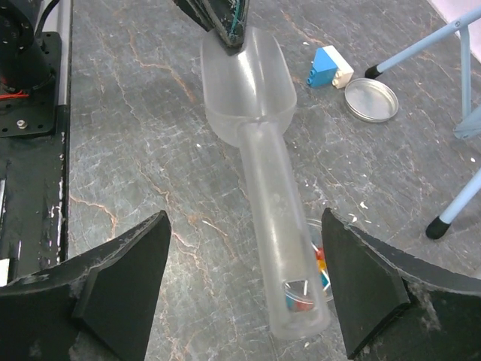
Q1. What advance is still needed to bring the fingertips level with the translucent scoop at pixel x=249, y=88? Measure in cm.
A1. 11.3 cm more.

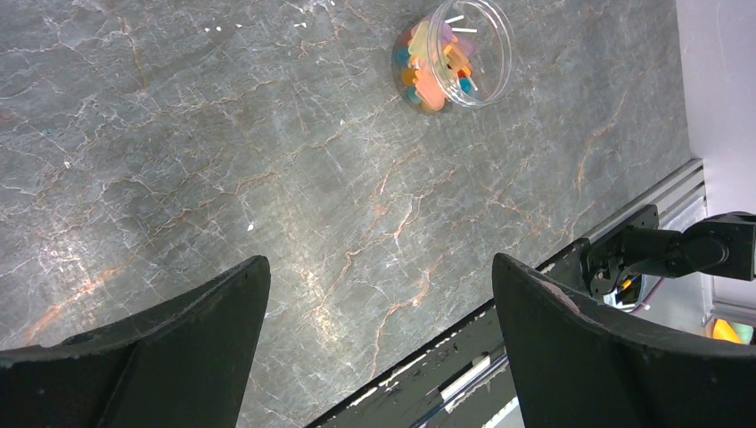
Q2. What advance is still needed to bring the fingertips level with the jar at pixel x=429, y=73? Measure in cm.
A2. 21.3 cm more.

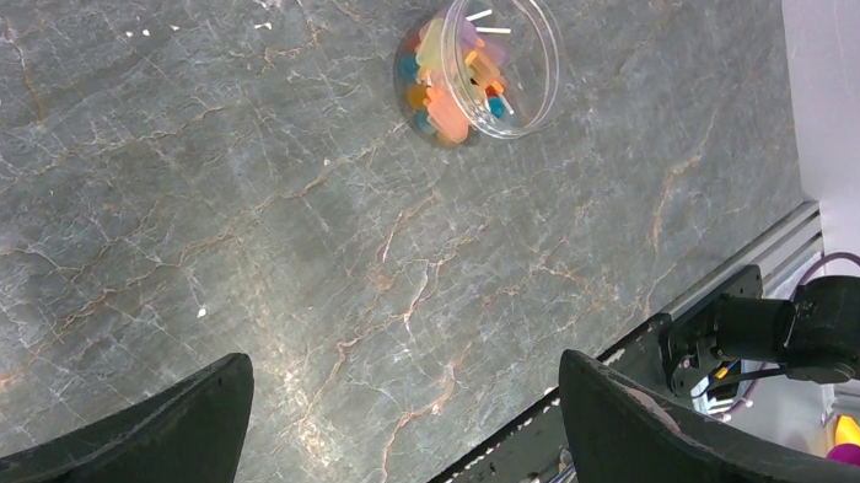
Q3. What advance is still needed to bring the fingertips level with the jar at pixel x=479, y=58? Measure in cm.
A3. 23.2 cm more.

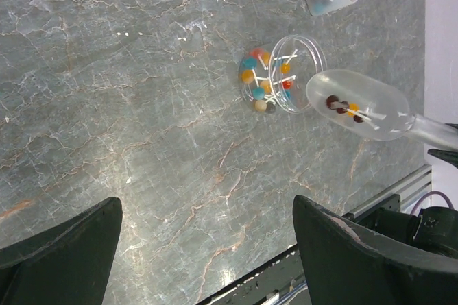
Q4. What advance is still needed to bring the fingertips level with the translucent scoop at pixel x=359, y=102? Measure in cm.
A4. 17.2 cm more.

